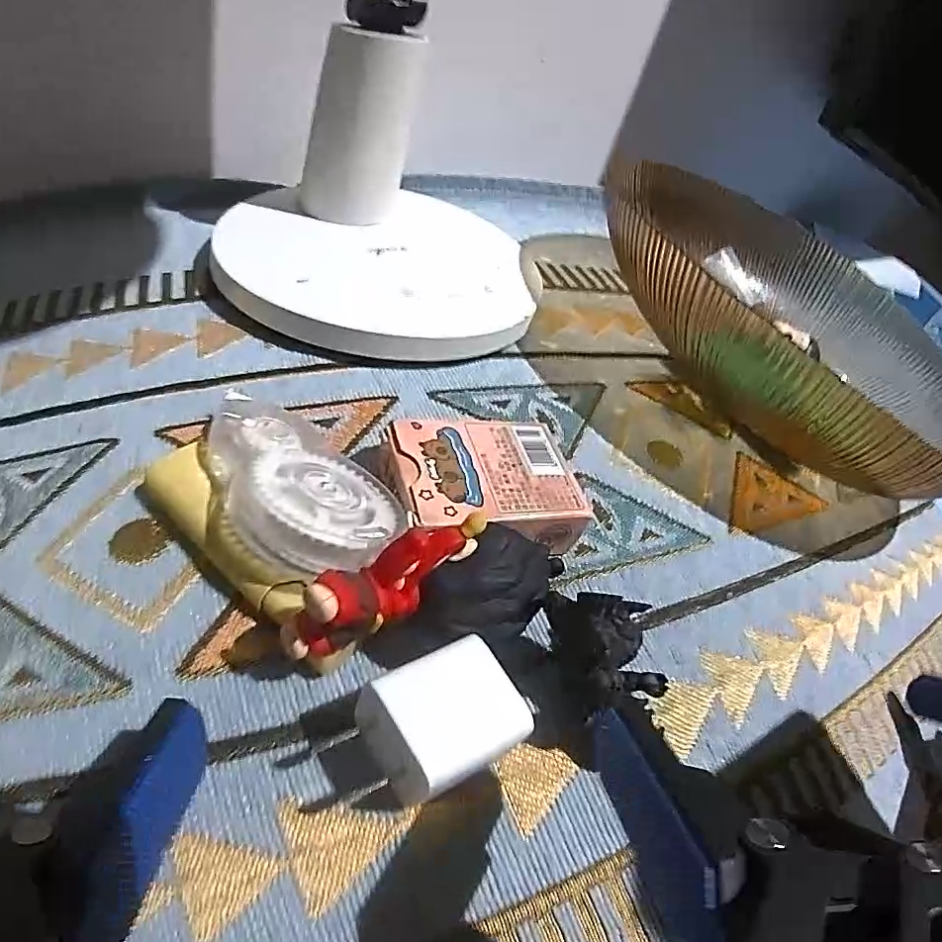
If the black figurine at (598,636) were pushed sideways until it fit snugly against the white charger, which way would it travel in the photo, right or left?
left

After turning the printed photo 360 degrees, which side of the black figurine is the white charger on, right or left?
left

